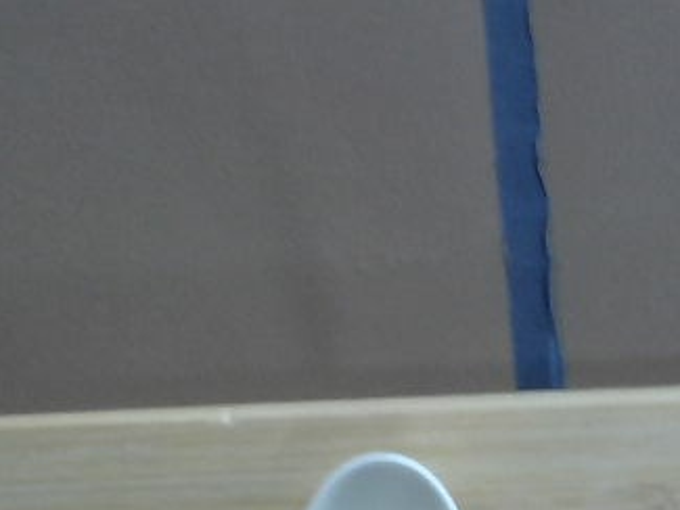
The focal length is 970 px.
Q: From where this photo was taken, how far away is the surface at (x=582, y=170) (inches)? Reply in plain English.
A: It's 7.5 inches away.
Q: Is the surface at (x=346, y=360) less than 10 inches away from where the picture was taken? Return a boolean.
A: true
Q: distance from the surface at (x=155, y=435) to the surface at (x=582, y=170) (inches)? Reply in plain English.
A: Close to 3.8 inches.
